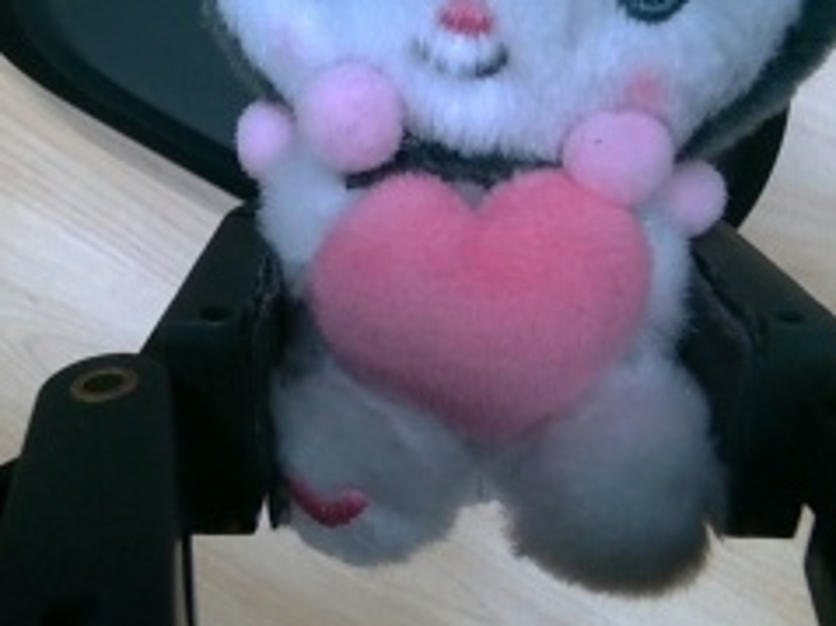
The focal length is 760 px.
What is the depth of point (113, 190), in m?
0.29
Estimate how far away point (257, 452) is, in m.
0.08
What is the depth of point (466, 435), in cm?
7.7
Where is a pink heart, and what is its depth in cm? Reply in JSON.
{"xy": [480, 306], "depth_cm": 7.1}
